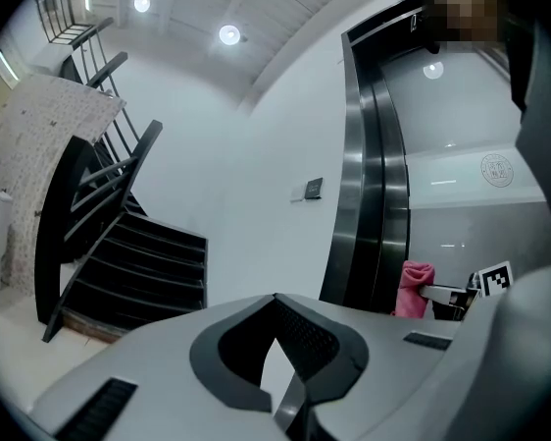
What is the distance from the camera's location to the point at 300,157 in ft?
2.53

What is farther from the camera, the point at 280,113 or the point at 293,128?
the point at 280,113

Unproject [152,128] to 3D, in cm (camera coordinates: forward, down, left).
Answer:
(143.3, -122.4, 165.8)

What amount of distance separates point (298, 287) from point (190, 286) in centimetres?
125.5

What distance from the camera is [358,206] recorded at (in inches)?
15.00

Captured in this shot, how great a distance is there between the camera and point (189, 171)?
8.760 feet

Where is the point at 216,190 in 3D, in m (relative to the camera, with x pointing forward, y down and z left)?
(2.534, -0.546, 1.073)

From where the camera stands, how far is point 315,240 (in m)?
0.53

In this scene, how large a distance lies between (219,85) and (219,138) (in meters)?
1.74

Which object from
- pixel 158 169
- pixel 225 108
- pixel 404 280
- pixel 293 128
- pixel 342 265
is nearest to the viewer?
pixel 404 280

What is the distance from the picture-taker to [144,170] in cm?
219.3

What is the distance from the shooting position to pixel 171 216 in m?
2.51

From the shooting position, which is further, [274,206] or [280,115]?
[280,115]

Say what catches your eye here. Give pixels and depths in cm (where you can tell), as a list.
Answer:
- switch [313, 188]: 60.0 cm
- black rail [99, 213]

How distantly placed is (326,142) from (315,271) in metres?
0.57

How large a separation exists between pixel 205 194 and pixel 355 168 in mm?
2742

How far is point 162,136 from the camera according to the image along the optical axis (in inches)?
90.52

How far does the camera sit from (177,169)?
2548mm
